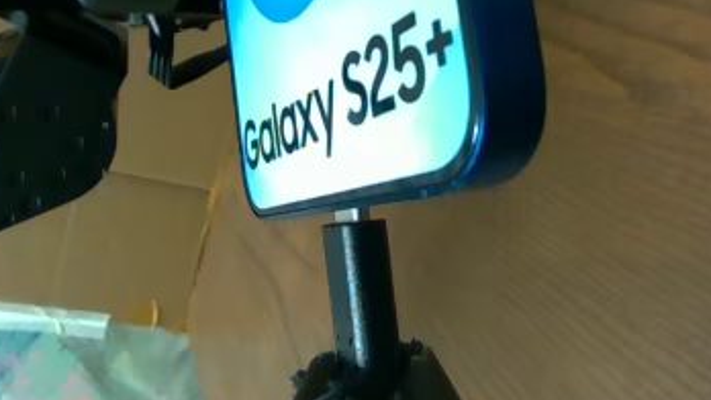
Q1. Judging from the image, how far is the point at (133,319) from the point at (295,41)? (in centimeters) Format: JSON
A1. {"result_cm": 90.8}

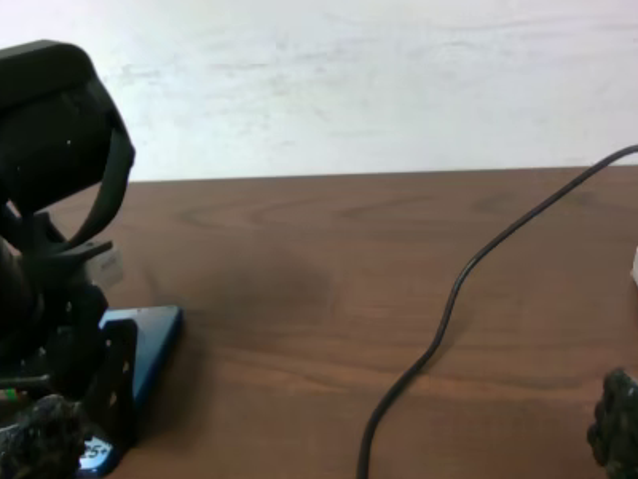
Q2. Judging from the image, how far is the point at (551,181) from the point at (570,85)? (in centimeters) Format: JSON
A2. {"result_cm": 9.7}

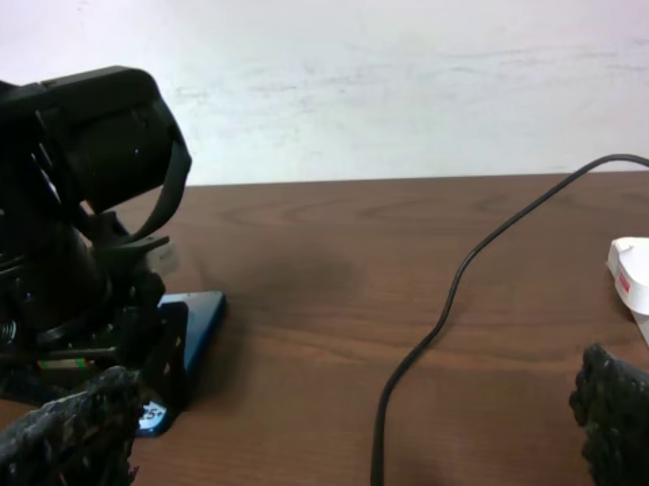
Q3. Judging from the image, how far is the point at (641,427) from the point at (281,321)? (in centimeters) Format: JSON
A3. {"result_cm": 33.3}

